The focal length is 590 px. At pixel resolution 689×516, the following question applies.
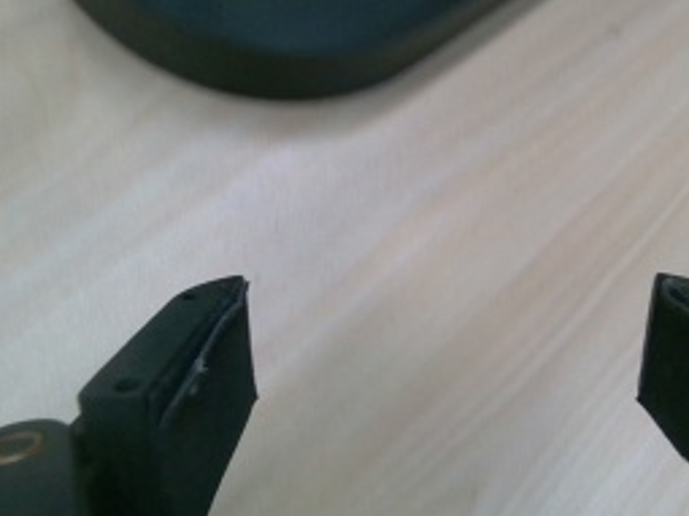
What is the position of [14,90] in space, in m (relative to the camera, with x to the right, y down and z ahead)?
(-0.094, -0.048, 0.177)

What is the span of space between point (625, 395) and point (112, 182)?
177 millimetres

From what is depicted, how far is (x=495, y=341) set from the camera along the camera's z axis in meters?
0.187

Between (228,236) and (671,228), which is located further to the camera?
(671,228)

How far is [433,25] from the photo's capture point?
17.9 centimetres

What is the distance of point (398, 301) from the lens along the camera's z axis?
0.184 m

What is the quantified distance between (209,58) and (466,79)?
0.090m

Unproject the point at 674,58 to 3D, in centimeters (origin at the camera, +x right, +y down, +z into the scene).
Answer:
(13.5, -8.2, 23.1)

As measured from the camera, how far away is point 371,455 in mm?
171

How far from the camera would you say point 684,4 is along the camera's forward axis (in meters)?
0.240

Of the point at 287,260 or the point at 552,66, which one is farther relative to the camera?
the point at 552,66

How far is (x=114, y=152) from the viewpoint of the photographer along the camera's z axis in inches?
7.02

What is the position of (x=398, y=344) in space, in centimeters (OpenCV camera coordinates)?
(1.7, 2.7, 18.0)

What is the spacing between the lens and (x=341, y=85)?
0.613 ft

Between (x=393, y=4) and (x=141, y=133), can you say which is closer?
(x=141, y=133)

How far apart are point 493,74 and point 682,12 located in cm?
10.0

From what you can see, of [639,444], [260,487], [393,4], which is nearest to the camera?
[260,487]

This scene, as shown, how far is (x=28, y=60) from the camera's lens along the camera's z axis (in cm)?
18.0

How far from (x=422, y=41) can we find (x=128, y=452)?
0.157 metres

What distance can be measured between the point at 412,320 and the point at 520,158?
72 mm

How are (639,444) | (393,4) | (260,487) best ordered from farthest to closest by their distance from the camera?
1. (393,4)
2. (639,444)
3. (260,487)

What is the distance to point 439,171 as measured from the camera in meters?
0.197

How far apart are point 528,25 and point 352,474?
173mm
